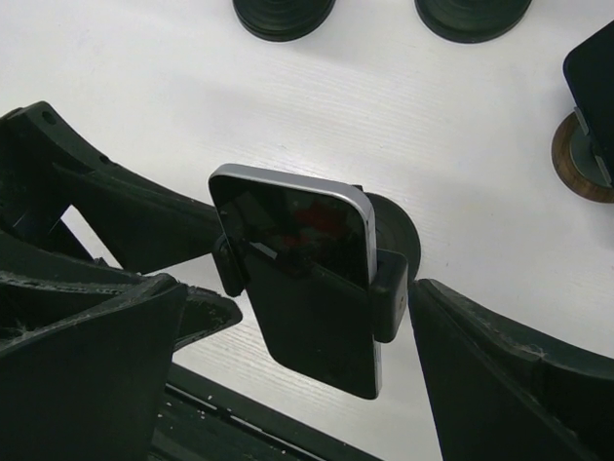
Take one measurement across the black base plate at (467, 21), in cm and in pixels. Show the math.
Physical size ≈ 8.6 cm
Edges: (424, 21), (518, 21)
Apparent size = 518 - 424 = 94 px
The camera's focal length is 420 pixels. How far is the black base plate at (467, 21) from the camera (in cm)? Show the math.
Depth = focal length * physical size / apparent size = 420 * 8.6 / 94 = 38.4 cm
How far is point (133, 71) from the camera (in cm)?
47.0
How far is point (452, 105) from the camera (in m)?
0.407
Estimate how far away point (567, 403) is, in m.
0.062
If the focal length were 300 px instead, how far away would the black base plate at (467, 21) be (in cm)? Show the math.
Depth = focal length * physical size / apparent size = 300 * 8.6 / 94 = 27.4 cm
